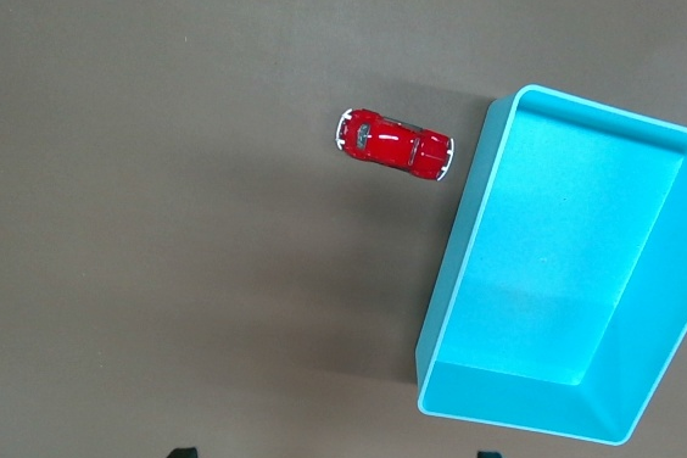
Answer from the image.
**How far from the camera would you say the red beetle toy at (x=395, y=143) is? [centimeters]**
The range from the camera to the red beetle toy at (x=395, y=143) is 44.6 centimeters.

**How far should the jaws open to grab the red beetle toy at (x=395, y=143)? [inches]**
The true width of the red beetle toy at (x=395, y=143) is 1.6 inches.

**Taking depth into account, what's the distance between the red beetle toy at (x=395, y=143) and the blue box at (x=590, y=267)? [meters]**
As the crow flies, the red beetle toy at (x=395, y=143) to the blue box at (x=590, y=267) is 0.271 meters.

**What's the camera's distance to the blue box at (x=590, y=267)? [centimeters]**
Relative to the camera, the blue box at (x=590, y=267) sits at a depth of 53.8 centimeters.

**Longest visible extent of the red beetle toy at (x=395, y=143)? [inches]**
Physically, the red beetle toy at (x=395, y=143) is about 4.6 inches in length.

